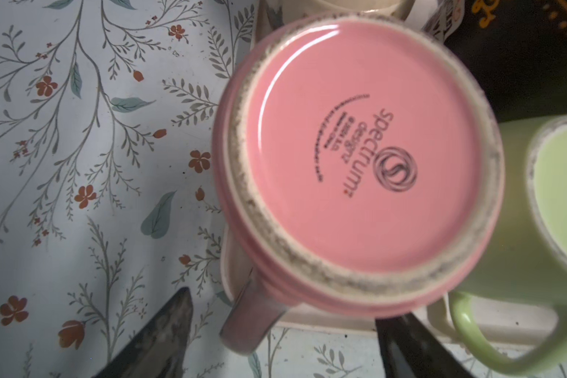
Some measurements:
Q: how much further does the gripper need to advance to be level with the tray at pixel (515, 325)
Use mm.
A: 39
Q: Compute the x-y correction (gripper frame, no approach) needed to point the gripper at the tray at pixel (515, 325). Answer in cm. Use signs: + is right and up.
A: 15.9, -8.3
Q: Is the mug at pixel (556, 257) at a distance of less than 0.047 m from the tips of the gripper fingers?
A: No
